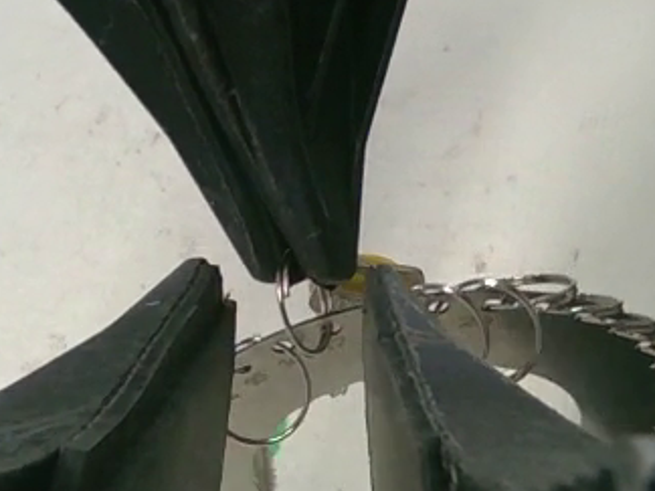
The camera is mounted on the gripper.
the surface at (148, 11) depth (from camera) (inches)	5.5
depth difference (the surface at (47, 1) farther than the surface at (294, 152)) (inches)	21.6
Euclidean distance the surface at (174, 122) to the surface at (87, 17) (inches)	0.9
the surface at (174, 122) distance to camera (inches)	6.1
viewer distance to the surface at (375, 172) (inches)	18.2
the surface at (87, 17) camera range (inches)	5.7
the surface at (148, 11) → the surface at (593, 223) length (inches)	12.0
